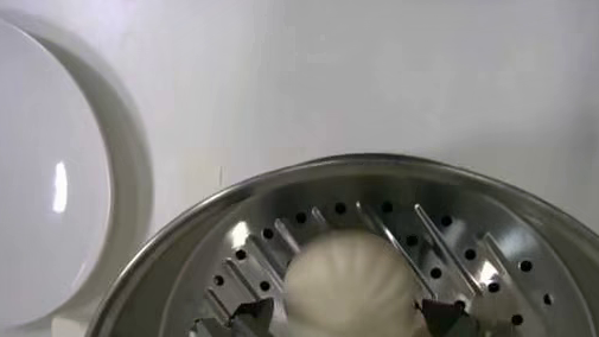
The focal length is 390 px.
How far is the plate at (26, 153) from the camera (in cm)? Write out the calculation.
Actual span ≈ 29.8 cm
Edges: (29, 36), (29, 320)
Span in the image = 320 − 36 = 284 px
Depth = focal length × actual span ÷ span in the image = 390 × 29.8 ÷ 284 = 40.9 cm
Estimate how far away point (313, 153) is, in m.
0.37
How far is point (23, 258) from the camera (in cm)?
42.1
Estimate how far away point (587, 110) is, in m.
0.35
